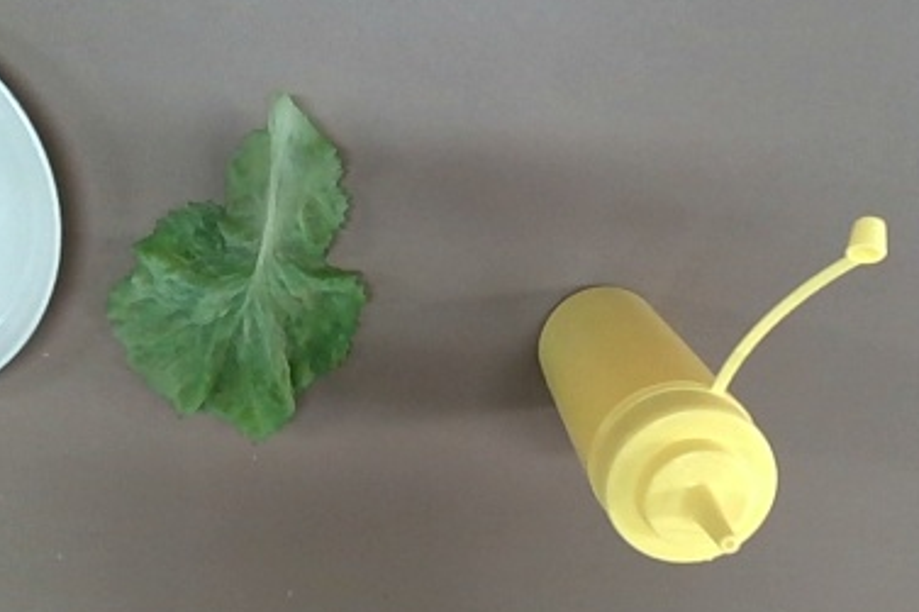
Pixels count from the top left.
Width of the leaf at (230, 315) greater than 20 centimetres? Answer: No.
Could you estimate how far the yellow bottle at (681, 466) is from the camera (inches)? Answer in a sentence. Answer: The z-distance from the camera to the yellow bottle at (681, 466) is 13 inches.
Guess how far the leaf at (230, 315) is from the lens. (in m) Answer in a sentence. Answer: The depth of the leaf at (230, 315) is 0.47 metres.
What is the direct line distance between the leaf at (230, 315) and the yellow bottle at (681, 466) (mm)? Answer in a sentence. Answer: Measured in 3D, the distance from the leaf at (230, 315) to the yellow bottle at (681, 466) is 237 millimetres.
